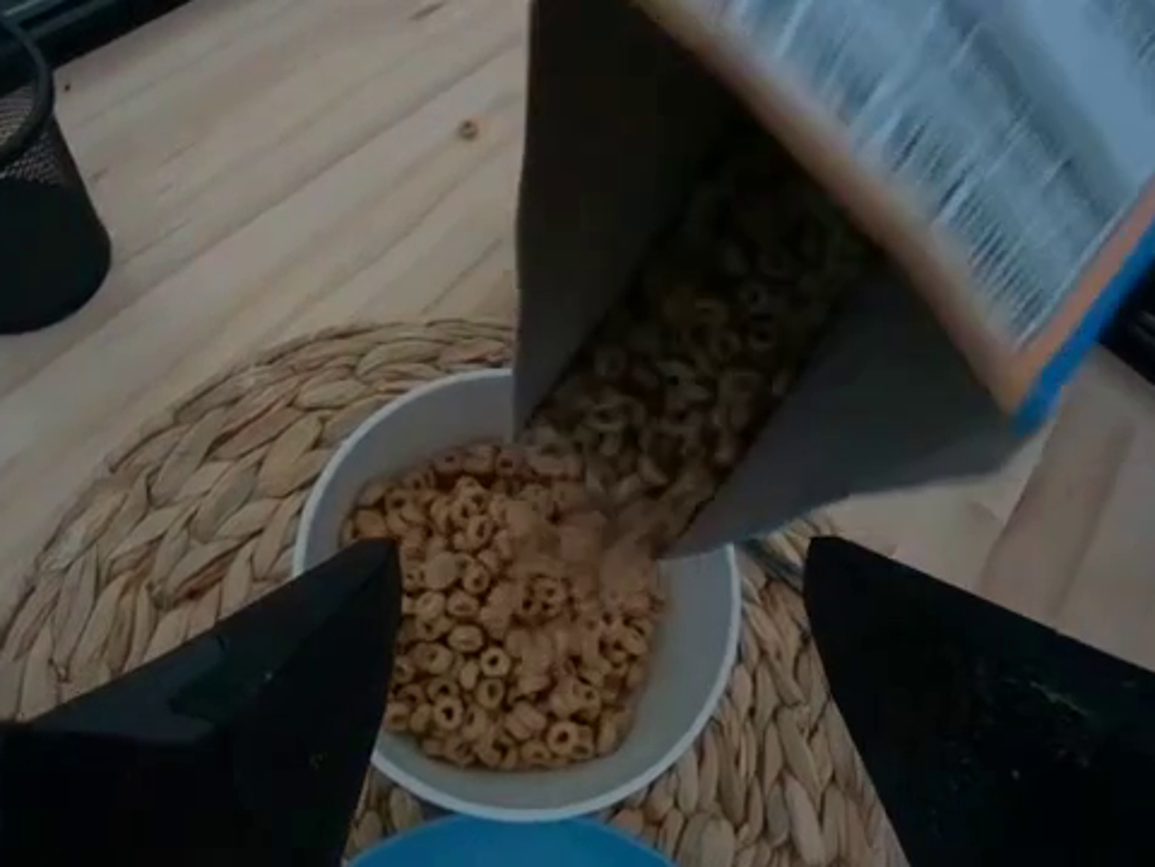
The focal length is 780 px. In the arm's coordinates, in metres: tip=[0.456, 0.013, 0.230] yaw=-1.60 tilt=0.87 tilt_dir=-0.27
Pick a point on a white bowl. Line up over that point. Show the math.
White bowl: at (523, 632)
Going straight down, the gripper lands at: (618, 576)
Error right in the picture: about 0.027 m, ignoring height (the point only appears left of the landing spot because of the viewpoint)
Error up in the picture: about 0.034 m, ignoring height (the point only appears below the landing spot because of the viewpoint)
Picture right, in the arm's axes = (cos(yaw), sin(yaw)) = (cos(-1.60), sin(-1.60)) = (-0.029, -1.000)
Picture up, in the arm's axes = (-sin(yaw), cos(yaw)) = (1.000, -0.029)
Move = error right * picture right + error up * picture up = 0.027 * (-0.029, -1.000) + 0.034 * (1.000, -0.029) = (0.033, -0.028) m
Goal = tip + move = (0.456, 0.013) + (0.033, -0.028) = (0.489, -0.015) m
Distance to move = sqrt(0.033^2 + (-0.028)^2) = 0.043 m
Lined up before the move (within 0.02 m)? 0.043 >= 0.02, so no
